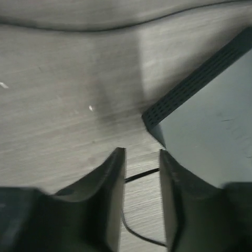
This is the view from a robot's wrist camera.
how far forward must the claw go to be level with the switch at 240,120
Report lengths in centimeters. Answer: 1.9 centimeters
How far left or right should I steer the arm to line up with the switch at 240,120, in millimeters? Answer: 74 millimeters to the right
